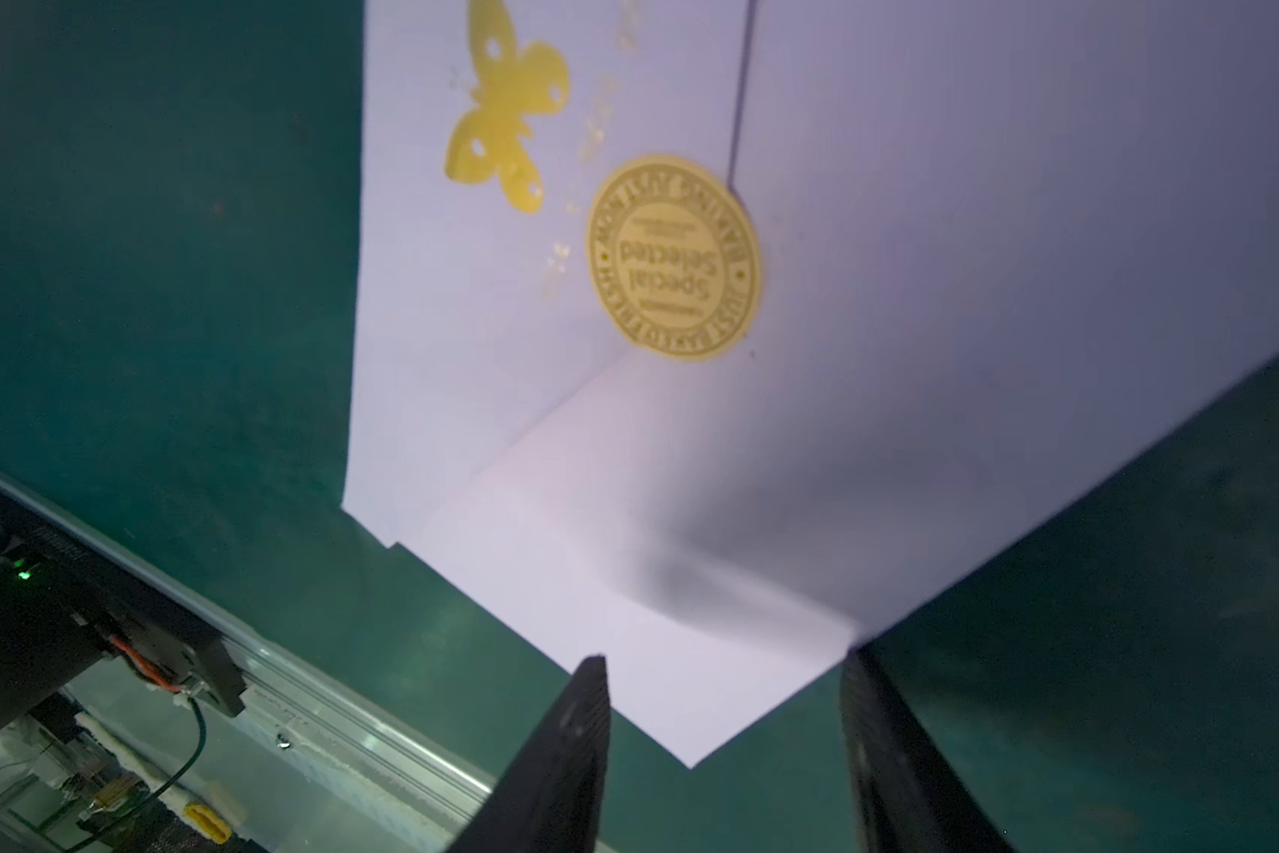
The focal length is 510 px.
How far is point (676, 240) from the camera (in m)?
0.070
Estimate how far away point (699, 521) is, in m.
0.092
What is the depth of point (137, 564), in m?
0.231
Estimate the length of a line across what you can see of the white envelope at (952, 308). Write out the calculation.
Actual span ≈ 6.5 cm
Edges: (753, 29), (1083, 492)
Span in the image = √((1083 - 753)² + (492 - 29)²) = 569 px
